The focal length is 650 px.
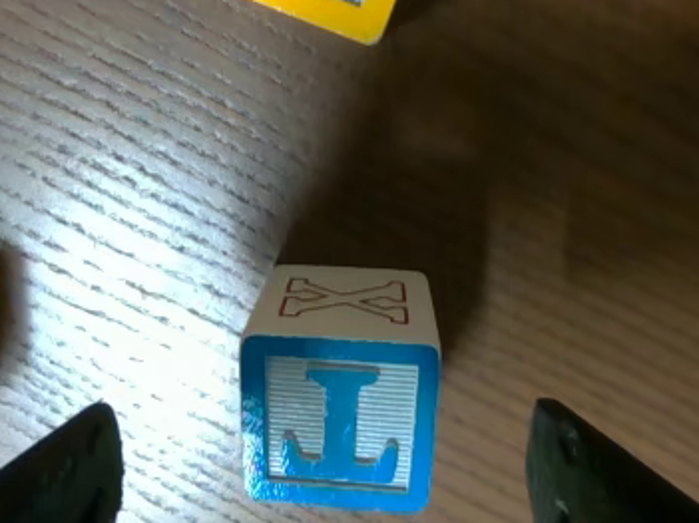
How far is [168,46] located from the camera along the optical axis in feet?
0.364

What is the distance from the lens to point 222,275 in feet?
0.411

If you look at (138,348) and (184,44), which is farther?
(138,348)

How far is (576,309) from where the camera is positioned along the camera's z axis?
12.5 centimetres

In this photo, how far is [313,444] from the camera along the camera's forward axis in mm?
101

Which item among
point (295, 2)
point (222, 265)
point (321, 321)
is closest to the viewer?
point (295, 2)

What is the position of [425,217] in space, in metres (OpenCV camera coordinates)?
(0.014, -0.008, 0.120)

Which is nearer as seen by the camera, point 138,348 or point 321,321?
point 321,321

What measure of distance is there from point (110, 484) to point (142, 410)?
0.131 ft

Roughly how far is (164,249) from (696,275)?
0.100m

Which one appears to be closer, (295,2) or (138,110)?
(295,2)

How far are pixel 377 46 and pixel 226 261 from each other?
0.049 m

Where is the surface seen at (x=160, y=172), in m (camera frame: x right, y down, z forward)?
(-0.036, -0.017, 0.119)

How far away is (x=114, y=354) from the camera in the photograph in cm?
13.2

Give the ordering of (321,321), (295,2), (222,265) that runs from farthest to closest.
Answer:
(222,265) → (321,321) → (295,2)

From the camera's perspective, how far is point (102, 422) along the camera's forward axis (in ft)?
0.298

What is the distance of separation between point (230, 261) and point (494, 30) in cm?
6.4

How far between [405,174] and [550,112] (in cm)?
2.7

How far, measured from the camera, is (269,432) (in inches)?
3.97

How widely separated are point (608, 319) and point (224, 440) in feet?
0.266

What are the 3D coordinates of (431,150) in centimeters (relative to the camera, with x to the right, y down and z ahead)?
(1.4, -2.0, 11.6)

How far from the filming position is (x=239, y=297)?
127 mm

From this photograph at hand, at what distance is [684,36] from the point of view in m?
0.108
